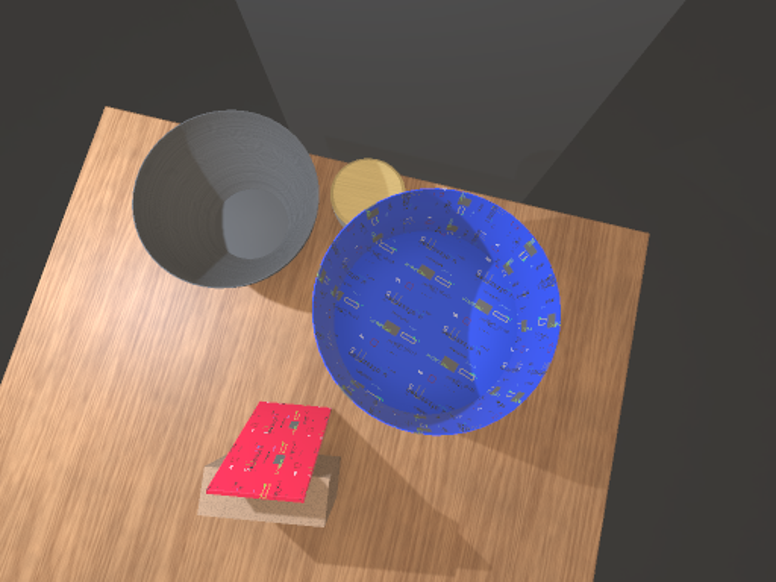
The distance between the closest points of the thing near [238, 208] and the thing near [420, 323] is 31 mm.
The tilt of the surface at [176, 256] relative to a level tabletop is 64 degrees.
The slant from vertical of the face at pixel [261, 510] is 90 degrees.
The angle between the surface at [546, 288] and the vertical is 2 degrees.
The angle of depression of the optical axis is 81 degrees.
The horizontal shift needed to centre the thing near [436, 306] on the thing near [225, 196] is 232 mm.
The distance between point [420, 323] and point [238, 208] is 252 mm.
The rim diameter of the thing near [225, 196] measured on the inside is 182 mm.
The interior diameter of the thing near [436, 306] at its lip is 217 mm.
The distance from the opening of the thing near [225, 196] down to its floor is 87 mm.
